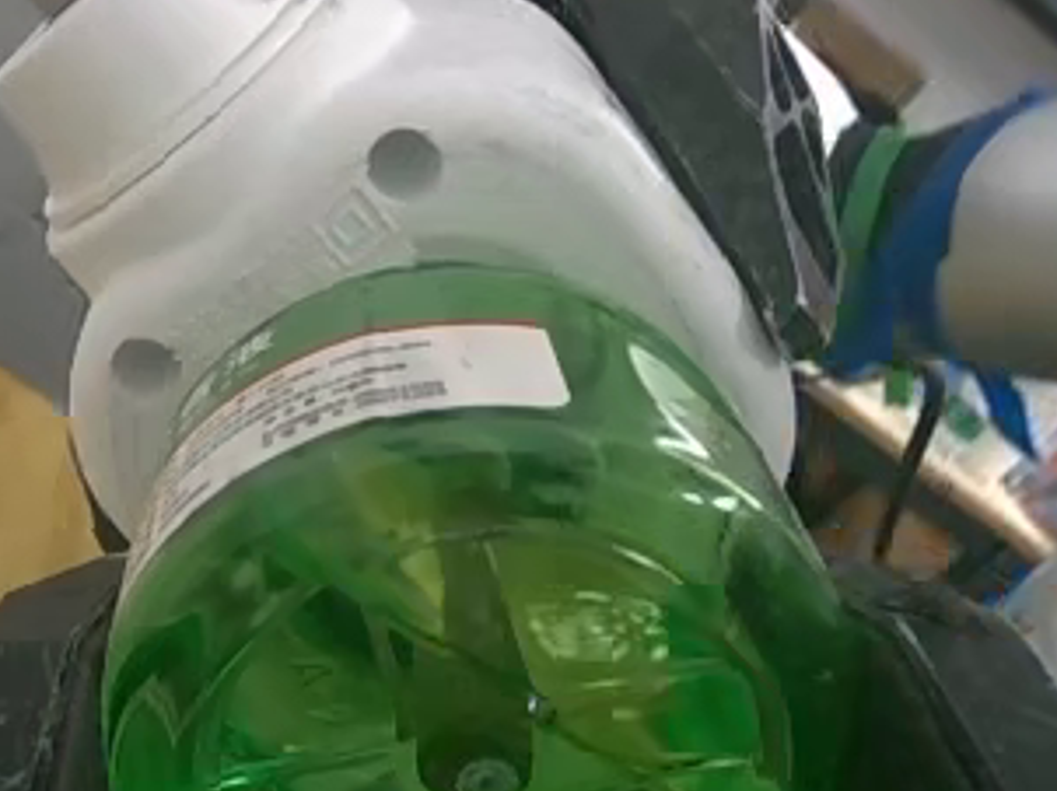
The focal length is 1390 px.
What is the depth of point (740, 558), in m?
0.071
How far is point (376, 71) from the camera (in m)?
0.101
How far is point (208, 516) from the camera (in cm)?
7.3
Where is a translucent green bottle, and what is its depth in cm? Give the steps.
Position in the image: (477, 656)
Opposite edges: (136, 559), (837, 753)
Size in pixels = √((837 − 136)² + (753 − 559)²) = 727 px
True size ≈ 4.0 cm
Depth = focal length × true size / size in pixels = 1390 × 4.0 / 727 = 7.6 cm
